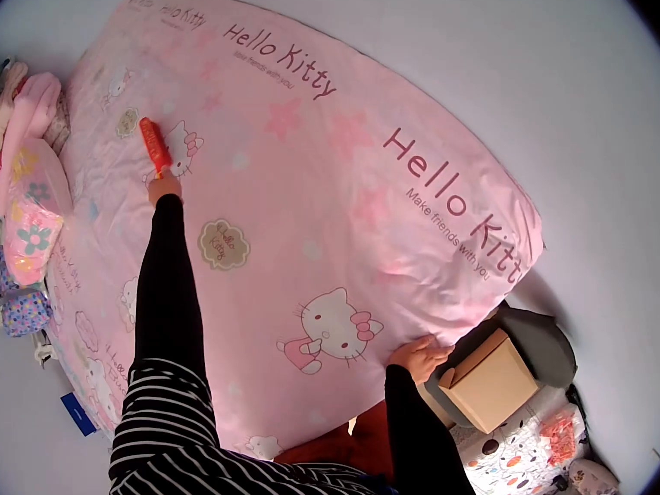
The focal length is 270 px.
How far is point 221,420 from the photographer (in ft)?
1.955

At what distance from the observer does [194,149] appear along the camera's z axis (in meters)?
0.575

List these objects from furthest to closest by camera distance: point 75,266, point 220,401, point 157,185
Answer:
point 75,266, point 220,401, point 157,185

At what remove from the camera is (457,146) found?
46.1 centimetres

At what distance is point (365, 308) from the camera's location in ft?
1.758

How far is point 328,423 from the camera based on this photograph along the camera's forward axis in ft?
1.841

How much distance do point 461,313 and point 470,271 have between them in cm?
9.2

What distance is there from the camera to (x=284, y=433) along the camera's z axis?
572 mm

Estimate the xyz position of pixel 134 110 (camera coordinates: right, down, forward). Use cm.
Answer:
(-62.3, -45.8, 59.9)

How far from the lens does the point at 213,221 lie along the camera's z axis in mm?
575

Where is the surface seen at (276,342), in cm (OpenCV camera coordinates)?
(-12.3, 22.0, 57.5)

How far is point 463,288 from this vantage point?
499 mm

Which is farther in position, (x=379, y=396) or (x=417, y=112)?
(x=379, y=396)

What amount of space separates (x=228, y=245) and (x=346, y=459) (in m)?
0.568

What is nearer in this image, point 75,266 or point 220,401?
point 220,401

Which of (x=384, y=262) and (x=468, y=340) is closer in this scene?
(x=384, y=262)

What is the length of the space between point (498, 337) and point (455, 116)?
2.188 feet

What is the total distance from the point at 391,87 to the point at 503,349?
2.569ft

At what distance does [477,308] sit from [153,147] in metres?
0.847

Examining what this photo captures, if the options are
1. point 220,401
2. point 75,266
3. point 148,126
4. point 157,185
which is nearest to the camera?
point 157,185

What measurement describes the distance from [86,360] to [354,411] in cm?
112.7

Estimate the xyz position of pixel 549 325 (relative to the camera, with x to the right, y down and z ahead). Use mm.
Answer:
(643, 217, 547)

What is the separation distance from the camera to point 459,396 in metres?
0.683
